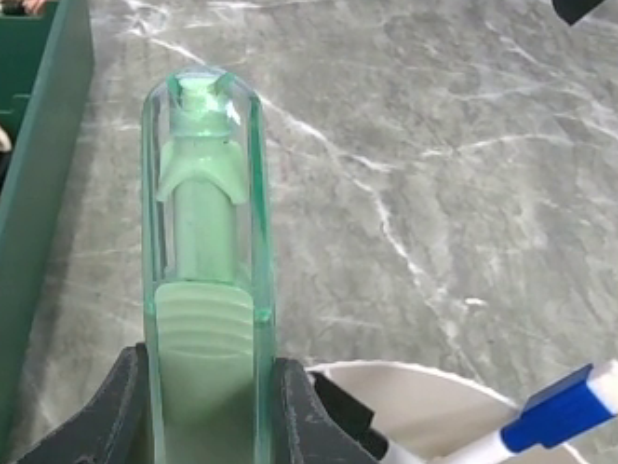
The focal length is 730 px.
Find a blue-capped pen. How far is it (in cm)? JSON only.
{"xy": [587, 397], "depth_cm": 19.2}
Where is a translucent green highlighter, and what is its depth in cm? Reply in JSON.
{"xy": [207, 235], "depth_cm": 13.0}
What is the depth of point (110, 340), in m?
0.330
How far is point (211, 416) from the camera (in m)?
0.136
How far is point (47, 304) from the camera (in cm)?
33.8
